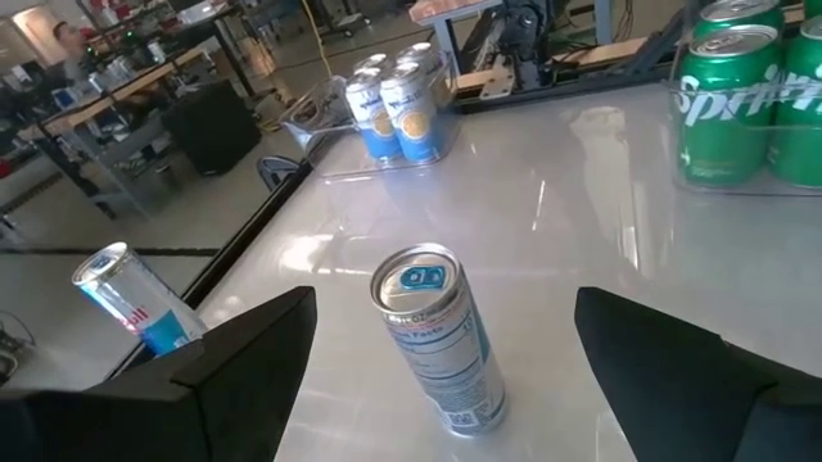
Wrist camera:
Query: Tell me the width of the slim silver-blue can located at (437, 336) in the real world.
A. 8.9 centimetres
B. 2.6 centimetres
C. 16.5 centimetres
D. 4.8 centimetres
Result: D.
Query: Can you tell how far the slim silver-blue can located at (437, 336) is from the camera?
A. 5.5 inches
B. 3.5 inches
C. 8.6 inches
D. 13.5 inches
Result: C.
